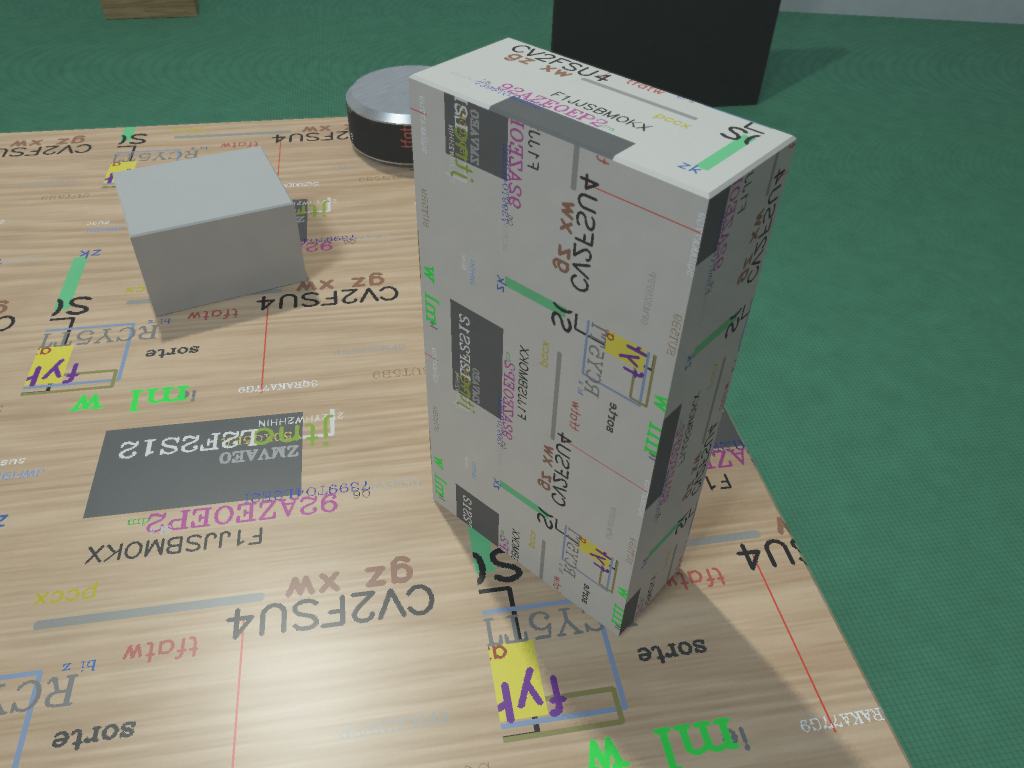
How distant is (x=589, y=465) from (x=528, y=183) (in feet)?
0.281

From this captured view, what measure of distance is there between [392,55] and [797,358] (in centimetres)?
194.4

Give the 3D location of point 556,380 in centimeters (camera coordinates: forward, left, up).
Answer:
(23.4, -1.3, 0.1)

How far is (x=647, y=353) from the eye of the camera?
204 mm

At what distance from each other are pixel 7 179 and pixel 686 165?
1.559 feet

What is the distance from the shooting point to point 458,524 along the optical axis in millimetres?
316

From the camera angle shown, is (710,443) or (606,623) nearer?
(710,443)

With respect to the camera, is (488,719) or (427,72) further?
(488,719)

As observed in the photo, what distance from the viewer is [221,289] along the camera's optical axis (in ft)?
1.348

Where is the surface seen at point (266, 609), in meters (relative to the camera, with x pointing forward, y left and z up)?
(0.286, 0.085, -0.078)

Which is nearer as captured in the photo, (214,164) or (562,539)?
(562,539)

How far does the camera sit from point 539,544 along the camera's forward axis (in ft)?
0.938

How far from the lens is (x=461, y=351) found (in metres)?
0.259

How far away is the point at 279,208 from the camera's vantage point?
1.306 feet

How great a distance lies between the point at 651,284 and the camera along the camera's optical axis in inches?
7.56

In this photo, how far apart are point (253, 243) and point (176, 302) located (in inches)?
1.87

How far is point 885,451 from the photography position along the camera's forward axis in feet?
5.160
